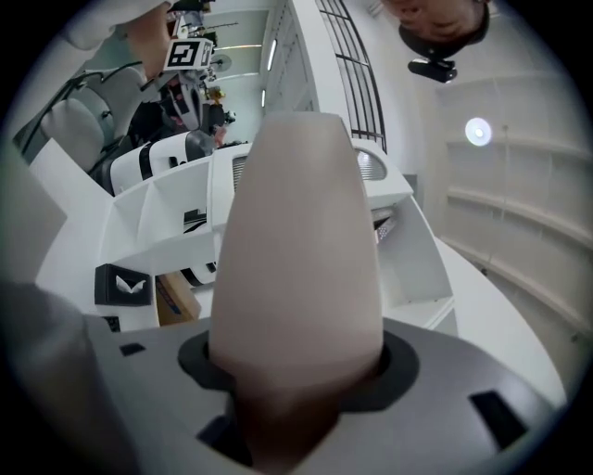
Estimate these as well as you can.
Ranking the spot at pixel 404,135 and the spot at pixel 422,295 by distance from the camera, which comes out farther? spot at pixel 404,135
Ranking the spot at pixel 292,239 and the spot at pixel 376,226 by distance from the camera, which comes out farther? spot at pixel 376,226
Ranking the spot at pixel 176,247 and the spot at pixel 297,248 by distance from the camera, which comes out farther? spot at pixel 176,247
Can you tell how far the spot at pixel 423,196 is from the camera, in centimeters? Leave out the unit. 265.1
